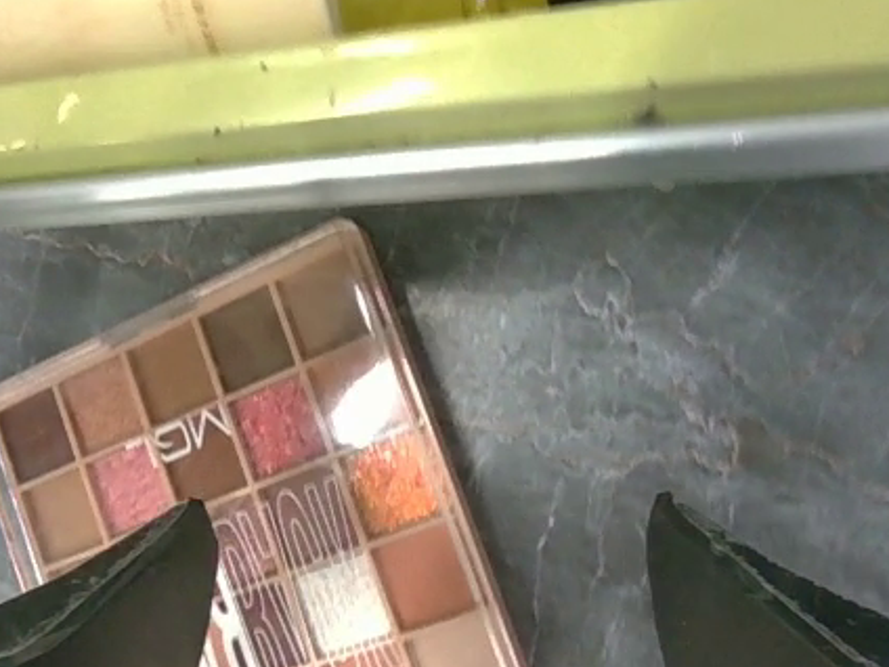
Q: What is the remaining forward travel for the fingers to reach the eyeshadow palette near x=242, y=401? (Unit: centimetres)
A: 4.1cm
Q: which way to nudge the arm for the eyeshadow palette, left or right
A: Left
